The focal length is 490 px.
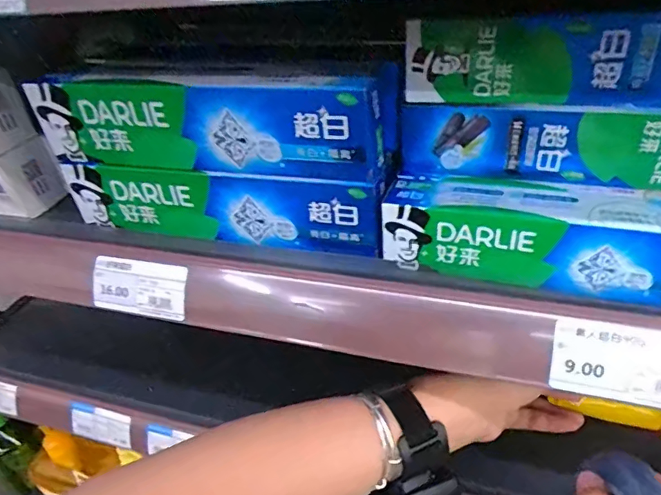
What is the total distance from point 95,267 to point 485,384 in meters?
0.298

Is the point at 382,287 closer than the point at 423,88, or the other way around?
the point at 423,88

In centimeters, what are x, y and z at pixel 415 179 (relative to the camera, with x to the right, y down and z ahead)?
(5.3, -4.3, 30.7)

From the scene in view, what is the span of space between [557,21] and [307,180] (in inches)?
6.20

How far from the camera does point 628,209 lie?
10.16 inches

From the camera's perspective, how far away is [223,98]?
287mm

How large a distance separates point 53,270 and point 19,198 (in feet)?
0.254

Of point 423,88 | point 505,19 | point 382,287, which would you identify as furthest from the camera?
point 382,287

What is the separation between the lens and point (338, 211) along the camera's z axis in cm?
30.3

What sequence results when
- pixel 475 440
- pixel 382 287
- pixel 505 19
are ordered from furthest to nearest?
1. pixel 475 440
2. pixel 382 287
3. pixel 505 19

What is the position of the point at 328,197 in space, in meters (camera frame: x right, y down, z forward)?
(-0.001, -0.031, 0.300)

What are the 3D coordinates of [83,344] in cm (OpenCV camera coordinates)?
(-30.4, 11.9, 60.0)

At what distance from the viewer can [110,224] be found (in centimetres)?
37.9

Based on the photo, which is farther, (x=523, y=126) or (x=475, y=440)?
(x=475, y=440)

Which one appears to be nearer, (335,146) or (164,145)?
(335,146)

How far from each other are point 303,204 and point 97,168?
0.161m

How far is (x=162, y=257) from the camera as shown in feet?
1.150

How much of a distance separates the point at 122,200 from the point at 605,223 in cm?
31.6

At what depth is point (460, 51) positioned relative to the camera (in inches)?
10.45

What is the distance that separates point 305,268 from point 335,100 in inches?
4.61

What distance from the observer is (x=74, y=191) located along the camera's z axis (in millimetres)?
372

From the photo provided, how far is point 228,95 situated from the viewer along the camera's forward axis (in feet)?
0.936

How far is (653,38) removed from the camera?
24.0cm
